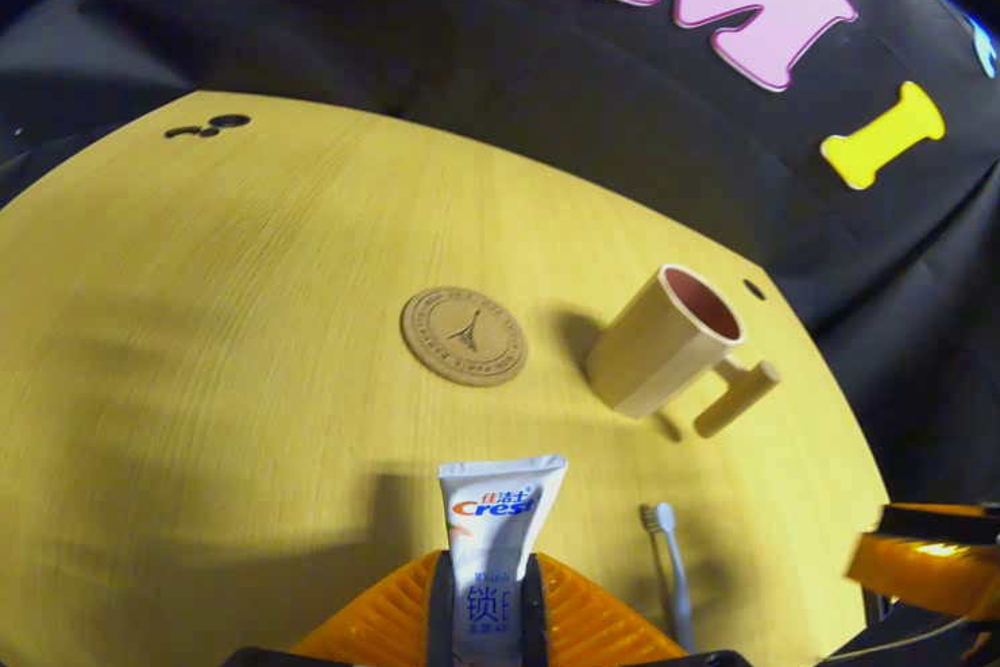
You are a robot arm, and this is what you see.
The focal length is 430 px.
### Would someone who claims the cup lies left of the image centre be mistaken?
Yes.

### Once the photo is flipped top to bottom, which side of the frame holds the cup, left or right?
Right.

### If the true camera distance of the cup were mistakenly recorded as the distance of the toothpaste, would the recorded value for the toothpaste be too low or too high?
Too high.

